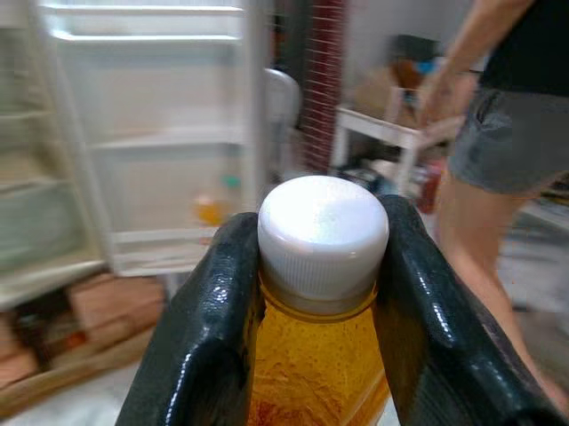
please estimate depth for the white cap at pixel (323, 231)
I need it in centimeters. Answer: Maybe 7.2 centimeters.
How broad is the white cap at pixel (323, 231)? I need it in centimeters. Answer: 2.6 centimeters
